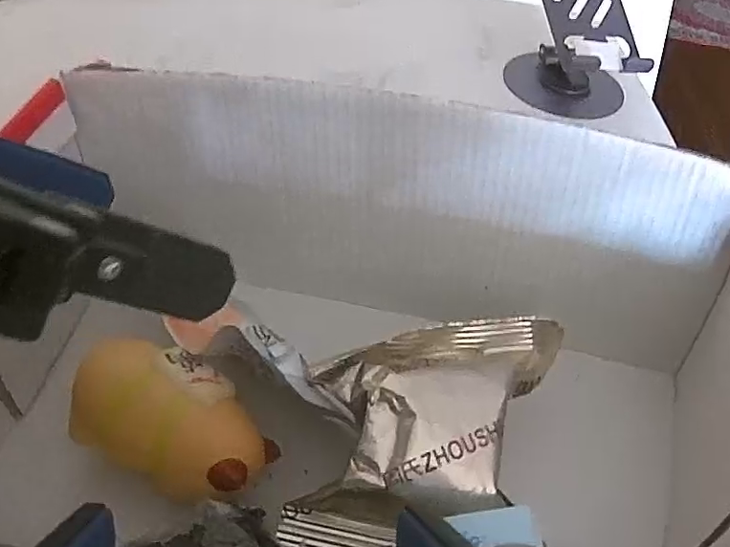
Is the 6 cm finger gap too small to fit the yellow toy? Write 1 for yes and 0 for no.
0

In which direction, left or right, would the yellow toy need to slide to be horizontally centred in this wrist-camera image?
right

